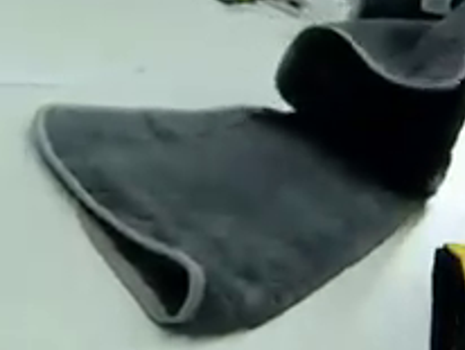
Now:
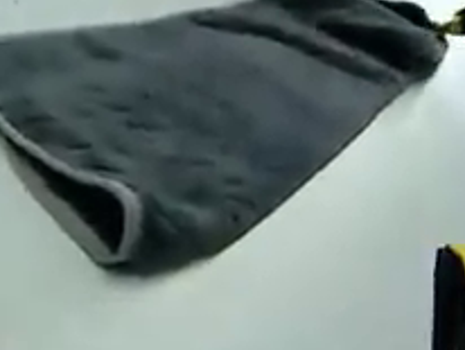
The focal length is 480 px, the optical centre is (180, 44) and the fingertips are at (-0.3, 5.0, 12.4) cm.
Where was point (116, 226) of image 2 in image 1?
[179, 292]
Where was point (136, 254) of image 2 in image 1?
[194, 317]
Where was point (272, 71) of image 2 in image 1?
[317, 170]
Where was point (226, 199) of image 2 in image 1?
[270, 280]
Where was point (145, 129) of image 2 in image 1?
[204, 209]
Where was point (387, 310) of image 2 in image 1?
out of view
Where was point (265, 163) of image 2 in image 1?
[305, 252]
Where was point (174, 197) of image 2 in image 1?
[229, 272]
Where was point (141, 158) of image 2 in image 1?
[200, 235]
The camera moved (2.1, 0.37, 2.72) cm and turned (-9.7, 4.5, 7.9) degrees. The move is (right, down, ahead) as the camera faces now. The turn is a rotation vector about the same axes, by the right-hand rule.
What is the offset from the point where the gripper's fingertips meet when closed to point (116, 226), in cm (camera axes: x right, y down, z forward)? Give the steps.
In image 1: (179, 292)
Lens distortion: too large to triangulate
Depth by eye ~ 18.7 cm
Right of the camera ~ -2.7 cm
Down from the camera ~ 7.5 cm
From the fingertips = (right, down, depth) - fingertips = (-2.7, 7.5, 18.7) - (-0.3, 5.0, 12.4) = (-2.4, 2.5, 6.3) cm
If I closed now, would that point be between the fingertips? no
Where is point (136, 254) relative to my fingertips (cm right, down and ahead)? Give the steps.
In image 1: (194, 317)
Lens distortion: too large to triangulate
Depth by eye ~ 17.3 cm
Right of the camera ~ -1.7 cm
Down from the camera ~ 8.1 cm
From the fingertips = (right, down, depth) - fingertips = (-1.7, 8.1, 17.3) - (-0.3, 5.0, 12.4) = (-1.4, 3.1, 4.9) cm
If I closed now, would that point be between the fingertips? no
